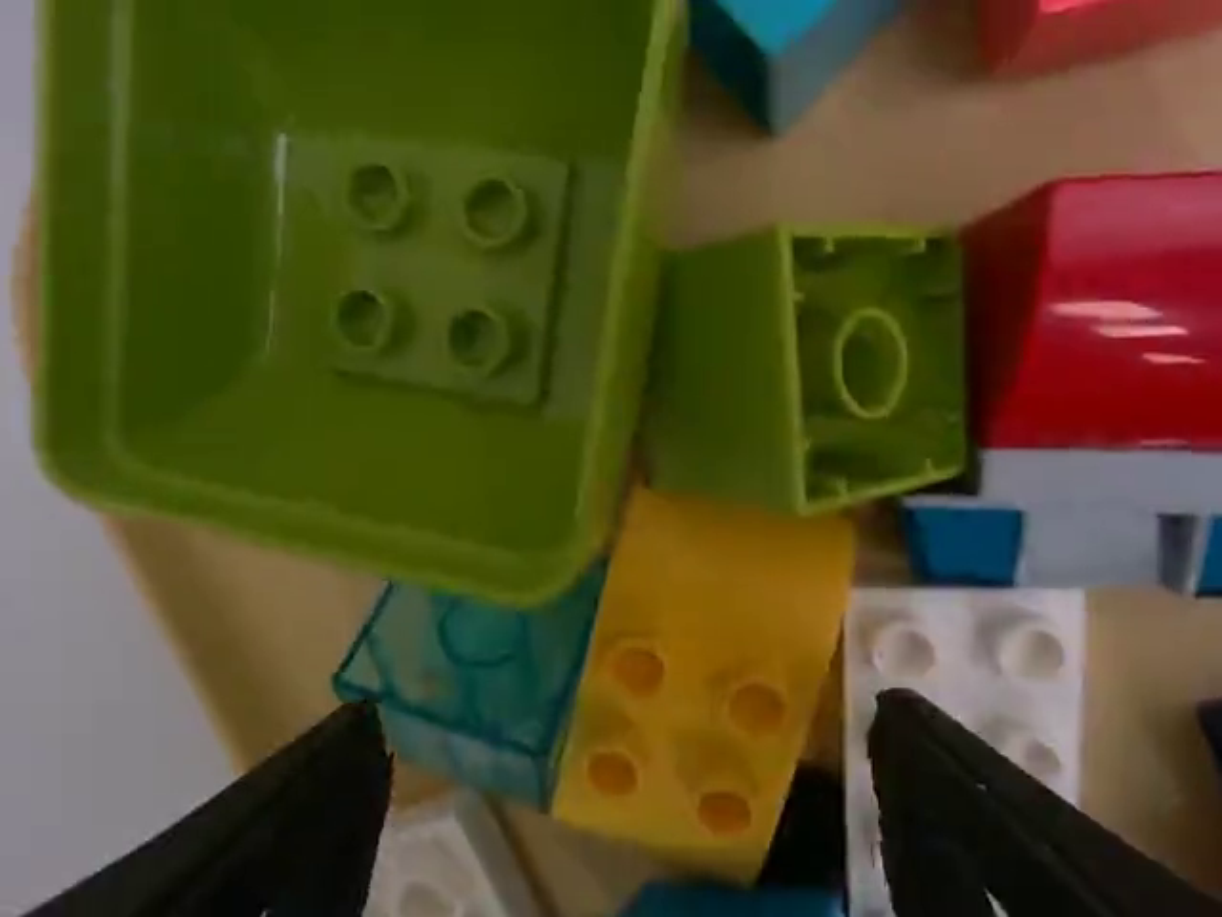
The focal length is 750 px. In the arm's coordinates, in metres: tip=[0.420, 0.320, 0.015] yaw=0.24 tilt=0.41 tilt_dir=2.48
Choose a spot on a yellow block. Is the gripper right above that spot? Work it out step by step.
Yellow block: pixel (722, 671)
Spot straight below the gripper: (655, 691)
Offset right in the picture ≈ 0.010 m
Offset up in the picture ≈ 0.004 m
Picture right, in the arm's axes = (cos(yaw), sin(yaw)) = (cos(0.24), sin(0.24)) = (0.971, 0.238)
Picture up, in the arm's axes = (-sin(yaw), cos(yaw)) = (-0.238, 0.971)
Move = offset right × picture right + offset up × picture up = 0.010 × (0.971, 0.238) + 0.004 × (-0.238, 0.971) = (0.009, 0.006) m
New position = tip + move = (0.420, 0.320) + (0.009, 0.006) = (0.429, 0.326) m
Distance to move = √(0.009² + 0.006²) = 0.011 m
Lined up (within 0.02 m)? 0.011 < 0.02, so yes
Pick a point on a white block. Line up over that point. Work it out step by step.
White block: pixel (965, 696)
Spot straight below the gripper: (655, 691)
Offset right in the picture ≈ 0.044 m
Offset up in the picture ≈ -0.001 m
Picture right, in the arm's axes = (cos(yaw), sin(yaw)) = (cos(0.24), sin(0.24)) = (0.971, 0.238)
Picture up, in the arm's axes = (-sin(yaw), cos(yaw)) = (-0.238, 0.971)
Move = offset right × picture right + offset up × picture up = 0.044 × (0.971, 0.238) + (-0.001) × (-0.238, 0.971) = (0.043, 0.010) m
New position = tip + move = (0.420, 0.320) + (0.043, 0.010) = (0.463, 0.330) m
Distance to move = √(0.043² + 0.010²) = 0.044 m
Lined up before the move (within 0.02 m)? 0.044 ≥ 0.02, so no
